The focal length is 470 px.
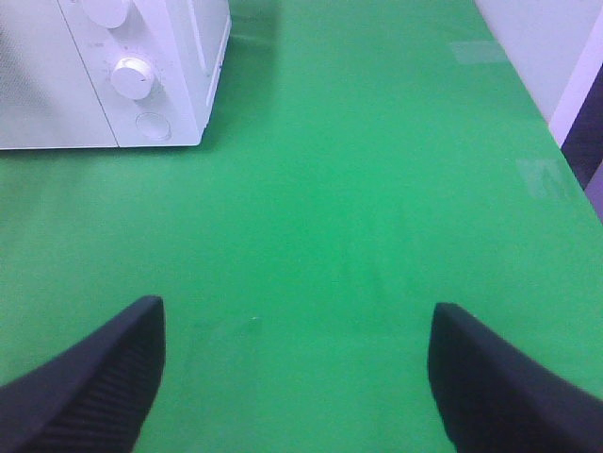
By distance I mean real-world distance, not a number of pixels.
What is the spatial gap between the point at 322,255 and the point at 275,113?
22.2cm

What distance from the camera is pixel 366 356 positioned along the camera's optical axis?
372 millimetres

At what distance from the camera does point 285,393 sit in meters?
0.355

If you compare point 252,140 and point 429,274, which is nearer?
point 429,274

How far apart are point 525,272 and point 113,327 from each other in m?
0.401

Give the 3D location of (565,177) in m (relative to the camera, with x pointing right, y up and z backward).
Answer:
(0.274, 0.033, -0.495)

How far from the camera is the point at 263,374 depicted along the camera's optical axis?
14.38 inches

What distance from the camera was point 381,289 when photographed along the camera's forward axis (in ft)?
1.351

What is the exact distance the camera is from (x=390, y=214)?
46.8 cm

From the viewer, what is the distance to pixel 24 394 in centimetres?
7.1

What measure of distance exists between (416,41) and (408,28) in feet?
0.125

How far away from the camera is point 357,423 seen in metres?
0.339

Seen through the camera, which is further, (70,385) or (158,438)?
(158,438)

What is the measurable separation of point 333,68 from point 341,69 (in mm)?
12

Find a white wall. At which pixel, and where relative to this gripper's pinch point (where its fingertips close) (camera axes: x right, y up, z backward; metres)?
[556, 48], offset (0.290, 0.215, -0.423)

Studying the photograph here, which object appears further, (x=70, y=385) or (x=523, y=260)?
(x=523, y=260)

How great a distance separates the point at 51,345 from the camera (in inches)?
15.20

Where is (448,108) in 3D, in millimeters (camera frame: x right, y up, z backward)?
(180, 124, -578)
